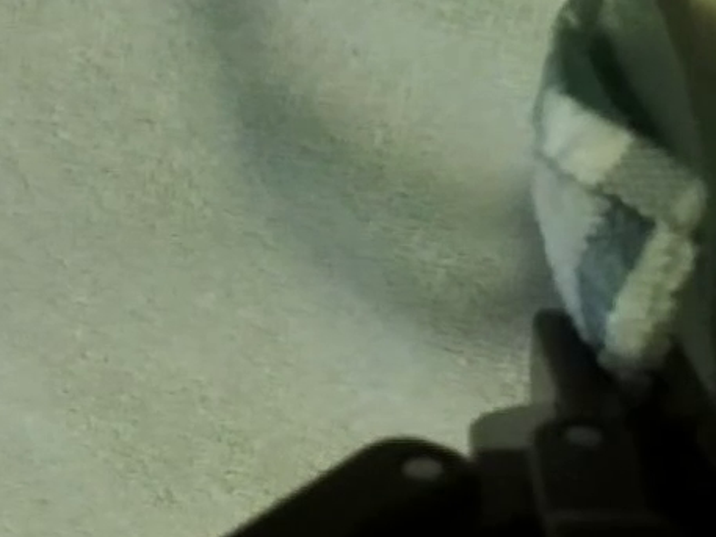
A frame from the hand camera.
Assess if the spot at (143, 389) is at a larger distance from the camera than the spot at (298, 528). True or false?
True
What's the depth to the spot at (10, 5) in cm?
25.4
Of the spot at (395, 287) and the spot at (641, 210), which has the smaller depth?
spot at (641, 210)
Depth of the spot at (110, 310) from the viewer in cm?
25.6
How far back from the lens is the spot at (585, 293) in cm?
15.4
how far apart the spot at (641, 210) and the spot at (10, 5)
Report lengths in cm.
16.5
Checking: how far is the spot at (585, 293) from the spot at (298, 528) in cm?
6.1
